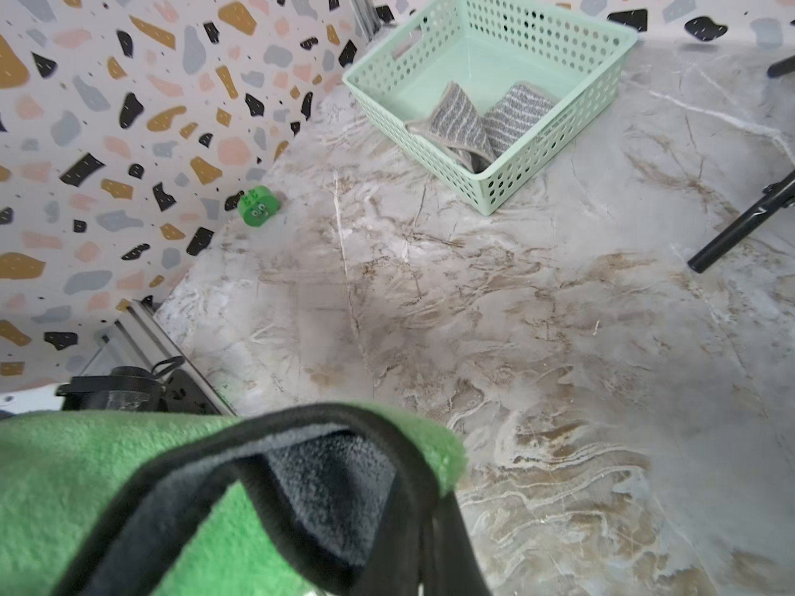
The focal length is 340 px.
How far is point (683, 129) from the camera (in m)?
0.410
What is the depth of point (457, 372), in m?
0.377
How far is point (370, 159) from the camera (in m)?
0.567
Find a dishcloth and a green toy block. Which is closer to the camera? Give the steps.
Dishcloth: at (50, 488), depth ~ 13.0 cm
Green toy block: at (259, 206), depth ~ 56.3 cm
Depths: 13.0 < 56.3
Closer to the camera: dishcloth
